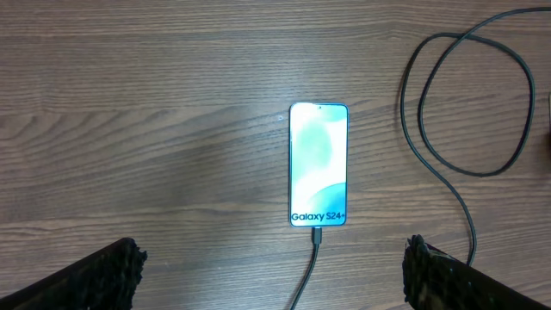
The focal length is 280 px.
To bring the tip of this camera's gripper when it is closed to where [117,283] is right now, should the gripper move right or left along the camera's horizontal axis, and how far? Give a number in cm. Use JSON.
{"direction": "left", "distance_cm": 4.7}

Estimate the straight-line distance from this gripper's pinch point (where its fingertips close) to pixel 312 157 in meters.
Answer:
0.27

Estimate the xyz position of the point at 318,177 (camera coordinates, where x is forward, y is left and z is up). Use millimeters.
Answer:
(359, -53, -29)

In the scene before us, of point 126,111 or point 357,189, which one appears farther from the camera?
point 357,189

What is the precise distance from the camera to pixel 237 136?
0.35 meters

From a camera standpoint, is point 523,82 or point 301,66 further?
point 523,82

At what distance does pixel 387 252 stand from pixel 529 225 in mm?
227

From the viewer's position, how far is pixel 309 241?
0.37 meters

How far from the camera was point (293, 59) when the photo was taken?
1.169 feet

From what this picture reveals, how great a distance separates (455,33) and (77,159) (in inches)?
20.33

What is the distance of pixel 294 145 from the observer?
1.160 ft

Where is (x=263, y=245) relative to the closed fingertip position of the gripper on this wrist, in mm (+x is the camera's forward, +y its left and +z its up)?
(268, 15, -83)

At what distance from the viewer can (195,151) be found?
346 mm

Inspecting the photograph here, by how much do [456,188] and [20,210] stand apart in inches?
22.09

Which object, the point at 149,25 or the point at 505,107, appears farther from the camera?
the point at 505,107

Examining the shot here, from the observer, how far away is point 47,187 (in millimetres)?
326

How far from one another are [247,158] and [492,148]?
35.2 centimetres

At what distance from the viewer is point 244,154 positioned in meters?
0.35

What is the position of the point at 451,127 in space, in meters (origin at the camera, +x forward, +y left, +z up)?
(0.390, -0.246, 0.039)

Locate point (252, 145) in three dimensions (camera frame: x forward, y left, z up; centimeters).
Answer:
(35.5, 3.0, 1.3)

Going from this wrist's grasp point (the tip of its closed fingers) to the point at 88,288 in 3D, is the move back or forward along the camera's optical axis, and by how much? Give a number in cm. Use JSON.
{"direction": "back", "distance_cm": 2.4}

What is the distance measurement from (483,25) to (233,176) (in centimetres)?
40.4

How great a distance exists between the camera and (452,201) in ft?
1.30

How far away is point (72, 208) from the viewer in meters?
0.33

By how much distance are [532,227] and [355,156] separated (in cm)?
30.1
